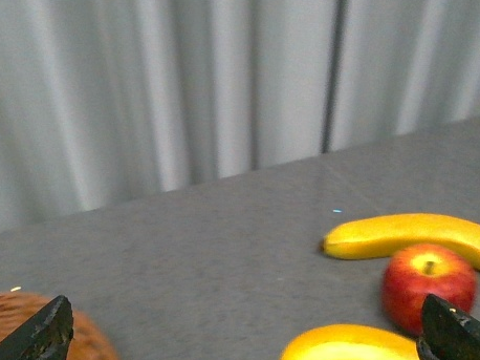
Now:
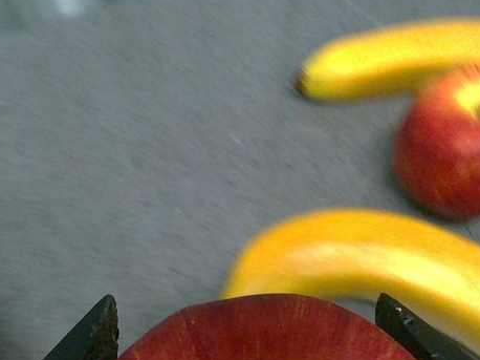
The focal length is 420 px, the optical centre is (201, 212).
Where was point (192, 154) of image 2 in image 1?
[251, 287]
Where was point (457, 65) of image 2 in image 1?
[420, 241]
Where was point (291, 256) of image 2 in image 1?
[314, 348]
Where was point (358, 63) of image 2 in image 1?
[359, 236]
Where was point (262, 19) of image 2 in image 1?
[298, 201]
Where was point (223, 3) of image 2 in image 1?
[272, 189]
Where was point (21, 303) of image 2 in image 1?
out of view
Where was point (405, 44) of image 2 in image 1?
[389, 226]
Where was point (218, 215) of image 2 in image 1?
[268, 326]
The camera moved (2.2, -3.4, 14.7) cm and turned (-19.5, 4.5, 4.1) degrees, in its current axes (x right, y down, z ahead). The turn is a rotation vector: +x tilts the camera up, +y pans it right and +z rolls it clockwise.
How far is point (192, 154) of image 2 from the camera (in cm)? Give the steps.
Match in image 1: (251, 287)
Lens distortion: small
Corrected for the turn = (251, 287) rotated by (19.5, -4.5, -4.1) degrees = (218, 140)
Shift in x = 218 - 192 = 26 px
Pixels from centre = 218 - 201 = 17 px
Depth = (focal length * move right - pixels from centre * move ahead) / shift = (420 * 2.2 - 17 * 14.7) / 26 = (924 - 249.9) / 26 = 674.1 / 26 = 25.9 cm
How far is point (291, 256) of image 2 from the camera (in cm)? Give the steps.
Match in image 1: (314, 348)
Lens distortion: small
Corrected for the turn = (314, 348) rotated by (19.5, -4.5, -4.1) degrees = (279, 193)
Shift in y = 193 - 256 = -63 px
Pixels from centre = 193 - 212 = -19 px
Depth = (focal length * move down - pixels from centre * move ahead) / shift = (420 * (-3.4) - (-19) * 14.7) / (-63) = (-1428 - (-279.3)) / (-63) = -1148.7 / (-63) = 18.2 cm
